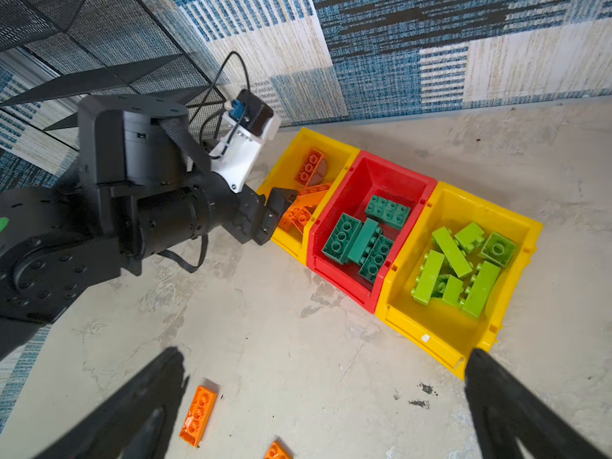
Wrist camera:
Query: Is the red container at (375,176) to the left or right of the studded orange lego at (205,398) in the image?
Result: Right
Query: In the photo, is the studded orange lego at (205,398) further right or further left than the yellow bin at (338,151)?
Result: Left
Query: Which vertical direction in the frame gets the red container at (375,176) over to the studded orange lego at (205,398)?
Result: Down
